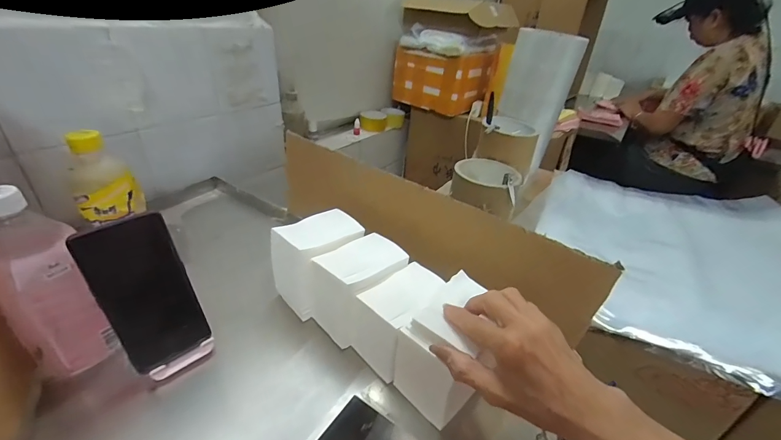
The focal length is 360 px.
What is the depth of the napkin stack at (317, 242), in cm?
48.2
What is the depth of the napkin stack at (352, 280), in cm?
45.4
